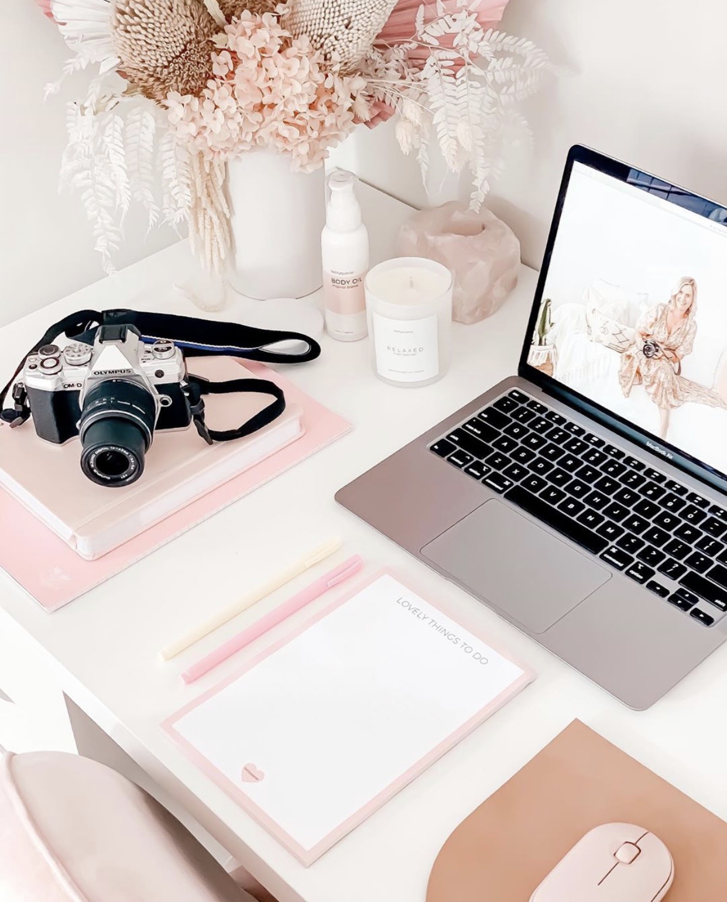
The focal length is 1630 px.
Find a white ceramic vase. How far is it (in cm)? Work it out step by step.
Position in the image: (274, 226)
Edge pixels: (268, 151), (280, 297)
Size in the image = √((280 − 268)² + (297 − 151)²) = 146 px
Physical size ≈ 12.1 cm
Depth = focal length × physical size ÷ size in the image = 1630 × 12.1 ÷ 146 = 135.1 cm
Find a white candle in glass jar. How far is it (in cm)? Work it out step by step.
Position in the image: (410, 319)
Edge pixels: (408, 257), (412, 386)
Size in the image = √((412 − 408)² + (386 − 257)²) = 129 px
Physical size ≈ 10.1 cm
Depth = focal length × physical size ÷ size in the image = 1630 × 10.1 ÷ 129 = 127.6 cm
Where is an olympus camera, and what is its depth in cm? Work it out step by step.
Position in the image: (108, 398)
Edge pixels: (27, 396), (189, 403)
Size in the image = √((189 − 27)² + (403 − 396)²) = 162 px
Physical size ≈ 11.7 cm
Depth = focal length × physical size ÷ size in the image = 1630 × 11.7 ÷ 162 = 117.7 cm
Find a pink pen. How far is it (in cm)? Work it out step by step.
Position in the image: (274, 618)
Edge pixels: (184, 679), (361, 558)
Size in the image = √((361 − 184)² + (679 − 558)²) = 214 px
Physical size ≈ 14.7 cm
Depth = focal length × physical size ÷ size in the image = 1630 × 14.7 ÷ 214 = 112.0 cm
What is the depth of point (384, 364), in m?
1.295
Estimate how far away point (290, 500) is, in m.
1.213
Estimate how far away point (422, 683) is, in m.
1.084
